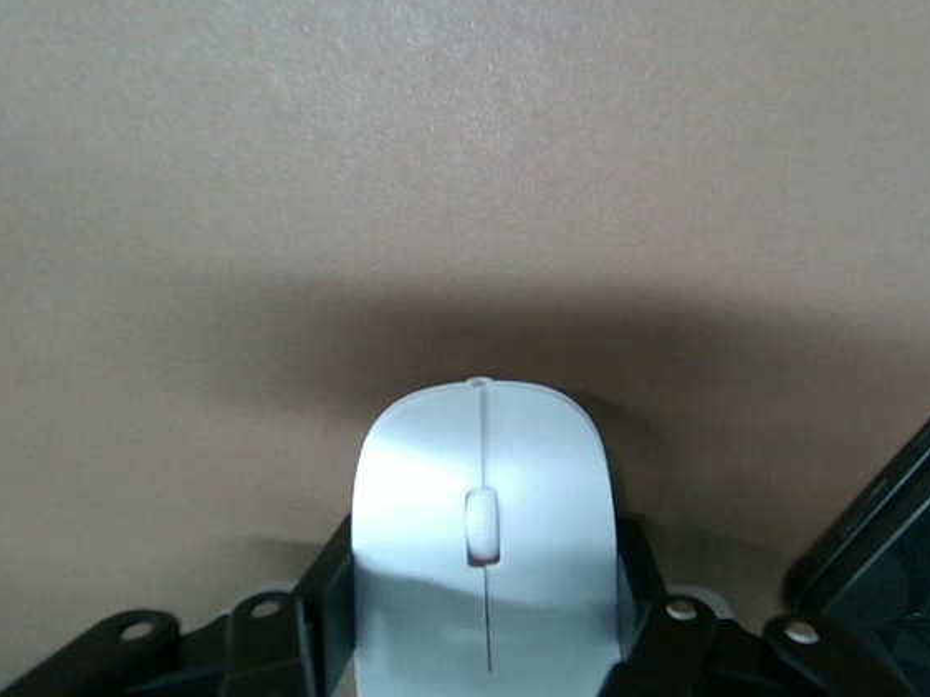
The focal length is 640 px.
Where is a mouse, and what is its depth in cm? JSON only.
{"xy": [484, 543], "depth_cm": 13.6}
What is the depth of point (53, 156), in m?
0.135
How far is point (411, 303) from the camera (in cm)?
14.6
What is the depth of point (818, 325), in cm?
15.3
